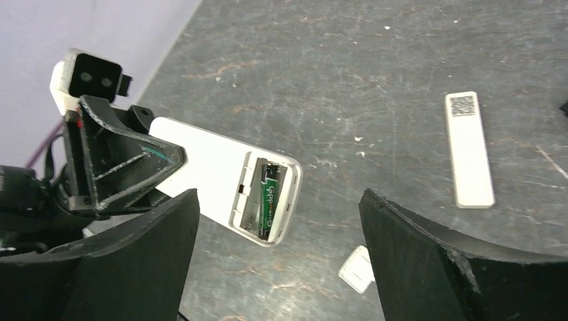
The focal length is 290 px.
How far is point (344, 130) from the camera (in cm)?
43.8
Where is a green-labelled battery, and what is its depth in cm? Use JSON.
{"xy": [268, 178], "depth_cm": 17.0}
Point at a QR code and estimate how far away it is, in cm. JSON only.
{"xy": [462, 103], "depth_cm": 36.7}
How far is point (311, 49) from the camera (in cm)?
51.8
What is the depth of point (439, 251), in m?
0.074
